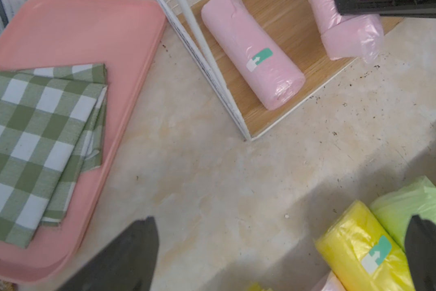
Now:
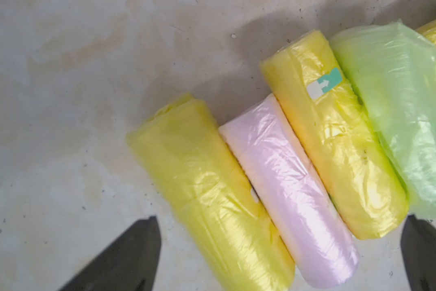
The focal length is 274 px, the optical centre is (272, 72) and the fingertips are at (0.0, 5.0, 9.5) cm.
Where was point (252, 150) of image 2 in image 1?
out of view
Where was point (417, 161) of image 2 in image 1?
out of view
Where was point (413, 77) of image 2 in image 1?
out of view
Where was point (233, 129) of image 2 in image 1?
out of view
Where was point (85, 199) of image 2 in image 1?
out of view
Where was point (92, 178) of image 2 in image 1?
out of view
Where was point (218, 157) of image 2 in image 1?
out of view
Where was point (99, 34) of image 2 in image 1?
[179, 237]
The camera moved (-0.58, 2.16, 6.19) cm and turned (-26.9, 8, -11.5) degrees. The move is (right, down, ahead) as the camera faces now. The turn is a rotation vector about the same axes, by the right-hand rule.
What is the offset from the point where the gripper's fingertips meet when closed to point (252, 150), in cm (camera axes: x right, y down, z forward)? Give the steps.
Same point in image 1: out of view, so can't triangulate
Depth ≈ 17.9 cm
Right of the camera ≈ -1.3 cm
Down from the camera ≈ 4.7 cm
Offset = (right, down, depth) − fingertips = (-1.3, 4.7, 17.9) − (0.0, 5.0, 9.5) = (-1.3, -0.3, 8.4) cm
Would closing now pinch that exact spot? no
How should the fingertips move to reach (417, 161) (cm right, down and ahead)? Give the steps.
Same point in image 1: out of view, so can't triangulate
Depth ≈ 17.4 cm
Right of the camera ≈ 9.1 cm
Down from the camera ≈ 5.2 cm
Offset = (right, down, depth) − fingertips = (9.1, 5.2, 17.4) − (0.0, 5.0, 9.5) = (9.1, 0.2, 7.9) cm
Would closing now pinch that exact spot? no
